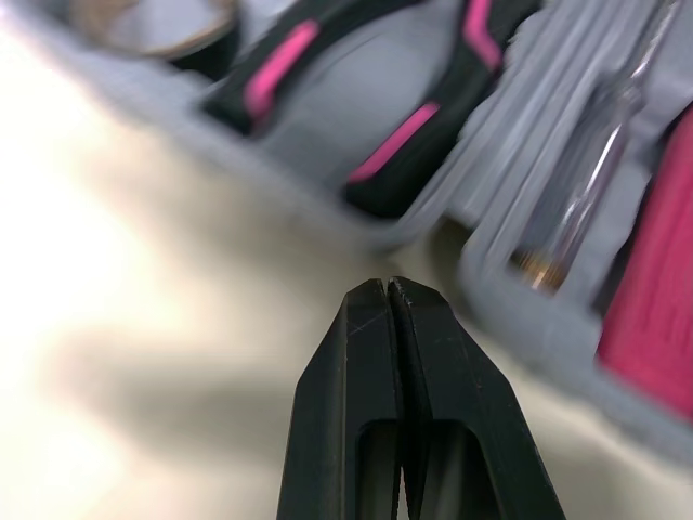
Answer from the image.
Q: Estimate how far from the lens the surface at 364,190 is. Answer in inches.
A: 3.9
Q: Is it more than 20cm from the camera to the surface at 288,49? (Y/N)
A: N
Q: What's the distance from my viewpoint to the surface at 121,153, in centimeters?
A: 10.2
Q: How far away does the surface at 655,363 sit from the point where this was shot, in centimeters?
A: 9.1
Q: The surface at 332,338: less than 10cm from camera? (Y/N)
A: Y
